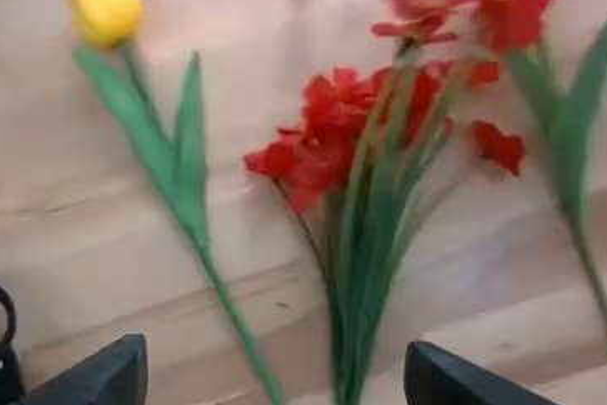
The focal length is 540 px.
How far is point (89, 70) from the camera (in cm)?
27.5
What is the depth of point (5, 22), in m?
0.281
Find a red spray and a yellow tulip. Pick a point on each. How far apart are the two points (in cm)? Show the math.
Red spray: at (366, 109), depth ≈ 26.0 cm
Yellow tulip: at (102, 4), depth ≈ 25.3 cm
Difference across the image ≈ 13.4 cm
Depth difference = 26.0 - 25.3 = 0.7 cm
Total distance = √(difference across the image² + depth difference²) = √(13.4² + 0.7²) = 13.4 cm
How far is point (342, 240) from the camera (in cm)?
26.6
